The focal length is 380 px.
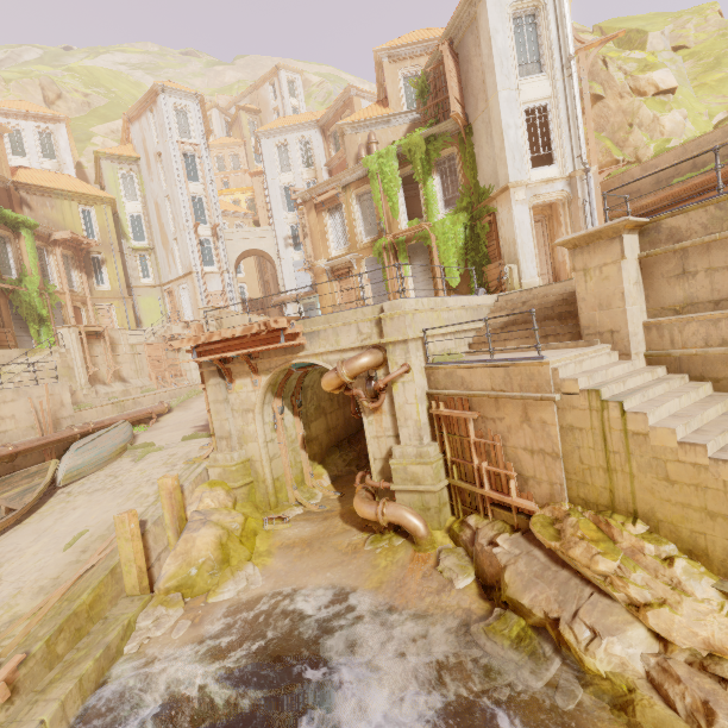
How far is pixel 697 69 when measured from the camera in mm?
20853

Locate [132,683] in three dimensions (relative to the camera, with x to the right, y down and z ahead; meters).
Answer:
(-4.62, 6.40, 7.63)

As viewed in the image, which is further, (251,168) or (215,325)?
(251,168)

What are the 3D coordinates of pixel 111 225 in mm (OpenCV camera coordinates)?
(-21410, -11733, 32907)

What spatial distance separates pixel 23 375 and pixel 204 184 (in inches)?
931

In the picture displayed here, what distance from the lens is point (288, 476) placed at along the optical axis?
13856mm

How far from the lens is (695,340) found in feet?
24.3

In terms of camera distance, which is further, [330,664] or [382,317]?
[382,317]

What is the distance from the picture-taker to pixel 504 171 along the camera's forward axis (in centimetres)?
1640

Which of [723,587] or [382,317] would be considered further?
[382,317]

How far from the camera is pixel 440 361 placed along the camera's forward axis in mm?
10773

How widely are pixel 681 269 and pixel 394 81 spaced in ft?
78.1

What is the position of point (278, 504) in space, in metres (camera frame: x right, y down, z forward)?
(-2.98, 4.98, 13.43)

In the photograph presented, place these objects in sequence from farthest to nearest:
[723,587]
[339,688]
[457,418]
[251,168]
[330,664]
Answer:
[251,168], [457,418], [330,664], [339,688], [723,587]

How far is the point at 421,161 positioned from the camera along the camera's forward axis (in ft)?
66.5

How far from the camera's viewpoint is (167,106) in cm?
3406

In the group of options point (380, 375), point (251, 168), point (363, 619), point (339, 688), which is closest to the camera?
point (339, 688)

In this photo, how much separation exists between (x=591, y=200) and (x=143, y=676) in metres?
20.6

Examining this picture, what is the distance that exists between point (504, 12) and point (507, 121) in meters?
4.42

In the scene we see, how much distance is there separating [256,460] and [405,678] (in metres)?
8.03

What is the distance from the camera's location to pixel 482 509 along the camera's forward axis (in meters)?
9.24

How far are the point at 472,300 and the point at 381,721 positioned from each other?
36.0 ft

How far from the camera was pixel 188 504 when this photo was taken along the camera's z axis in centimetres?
1218
